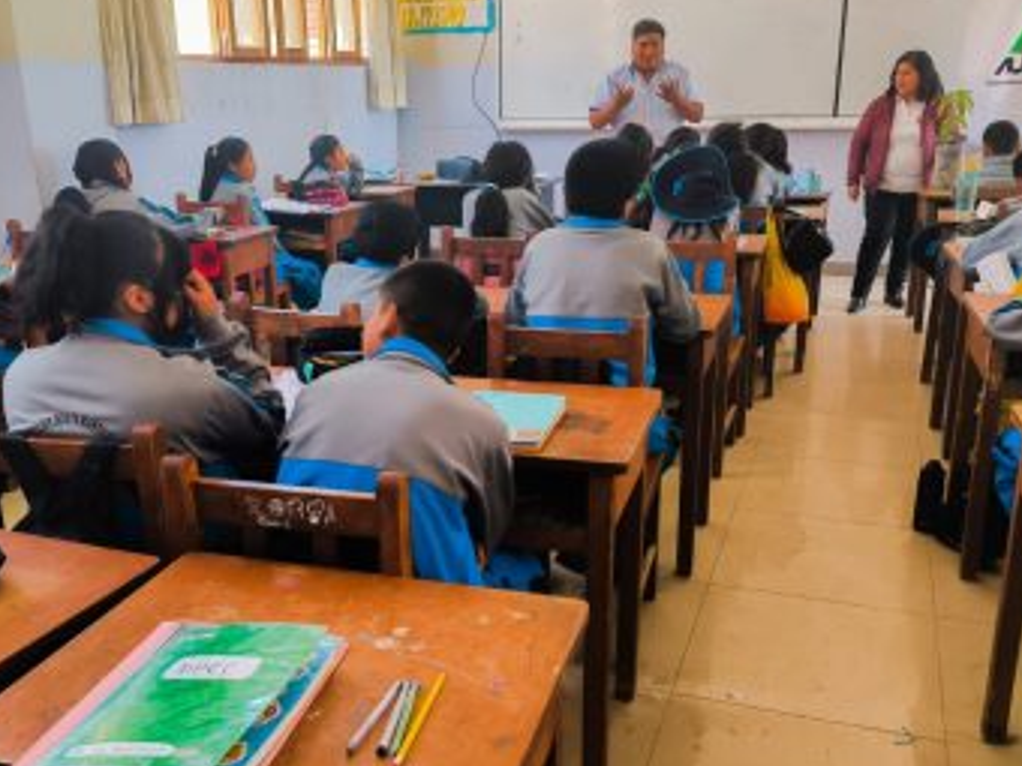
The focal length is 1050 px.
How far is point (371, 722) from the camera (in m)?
1.043
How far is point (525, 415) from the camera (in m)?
1.923
